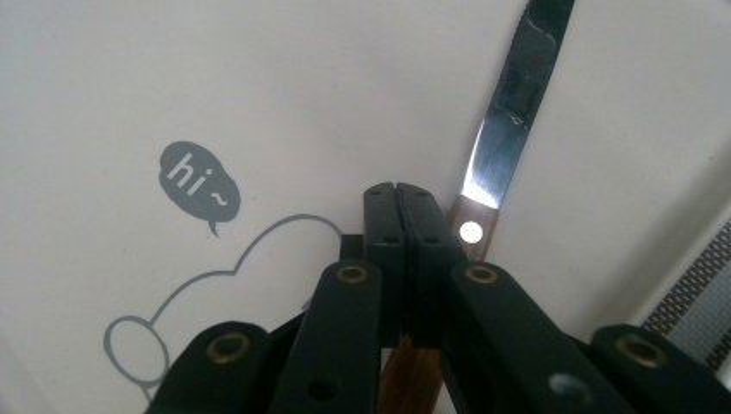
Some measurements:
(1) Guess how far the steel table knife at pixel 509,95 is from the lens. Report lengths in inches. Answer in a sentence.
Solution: The steel table knife at pixel 509,95 has a depth from the camera of 4.7 inches.
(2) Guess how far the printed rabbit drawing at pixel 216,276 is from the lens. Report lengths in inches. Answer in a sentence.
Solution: The printed rabbit drawing at pixel 216,276 has a depth from the camera of 4.3 inches.
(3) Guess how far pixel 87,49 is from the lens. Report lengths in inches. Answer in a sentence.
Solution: Pixel 87,49 has a depth from the camera of 5.0 inches.
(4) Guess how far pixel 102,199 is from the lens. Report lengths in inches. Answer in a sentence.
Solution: Pixel 102,199 has a depth from the camera of 4.5 inches.
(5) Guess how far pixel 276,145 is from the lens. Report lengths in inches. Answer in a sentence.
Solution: Pixel 276,145 has a depth from the camera of 4.7 inches.
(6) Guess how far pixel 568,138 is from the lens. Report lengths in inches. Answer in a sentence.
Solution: Pixel 568,138 has a depth from the camera of 4.6 inches.
